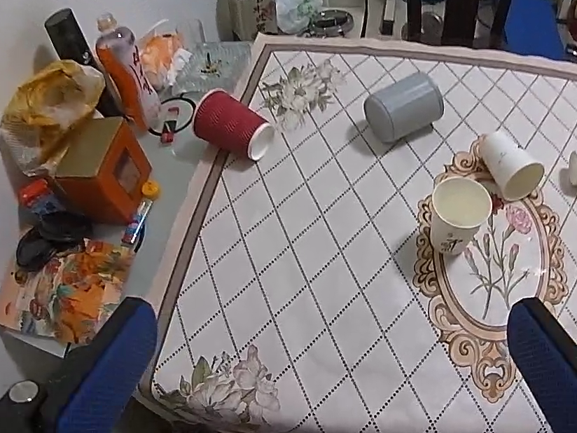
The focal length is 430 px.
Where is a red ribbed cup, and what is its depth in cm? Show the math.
Pixel: (234, 127)
Edges: (198, 105), (266, 150)
Apparent size = sqrt((266 - 198)^2 + (150 - 105)^2) = 82 px
Physical size: about 12.4 cm
Depth = focal length * physical size / apparent size = 430 * 12.4 / 82 = 65.0 cm
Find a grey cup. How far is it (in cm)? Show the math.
Pixel: (409, 106)
Edges: (369, 124), (439, 90)
Apparent size = sqrt((439 - 369)^2 + (124 - 90)^2) = 78 px
Physical size: about 11.7 cm
Depth = focal length * physical size / apparent size = 430 * 11.7 / 78 = 64.5 cm
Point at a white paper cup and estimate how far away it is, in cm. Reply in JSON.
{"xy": [460, 200], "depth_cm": 48.4}
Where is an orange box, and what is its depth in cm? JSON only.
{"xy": [102, 172], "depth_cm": 51.2}
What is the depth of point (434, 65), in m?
0.770
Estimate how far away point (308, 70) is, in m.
0.777
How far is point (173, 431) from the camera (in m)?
0.615
